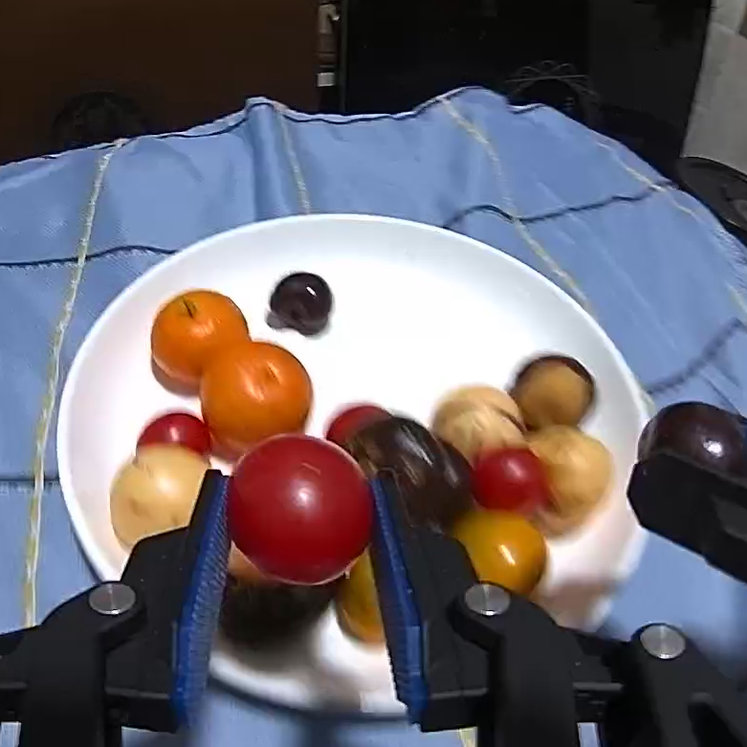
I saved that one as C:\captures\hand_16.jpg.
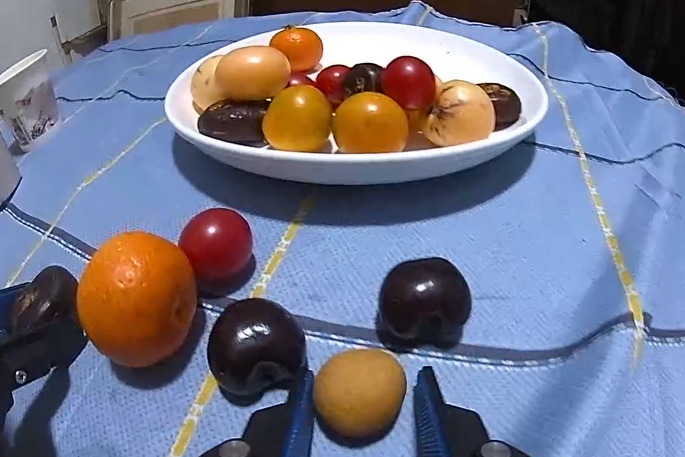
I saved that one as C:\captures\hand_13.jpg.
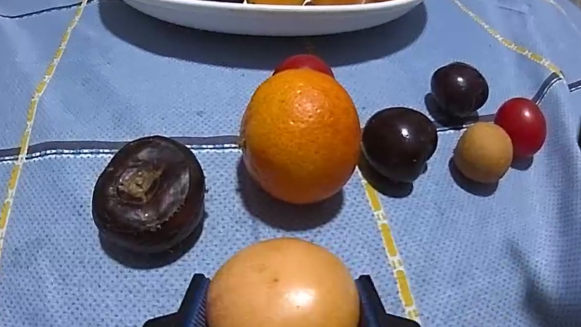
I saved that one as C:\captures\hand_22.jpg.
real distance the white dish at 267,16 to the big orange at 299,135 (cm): 9.3
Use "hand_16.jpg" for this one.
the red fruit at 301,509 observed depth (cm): 10.5
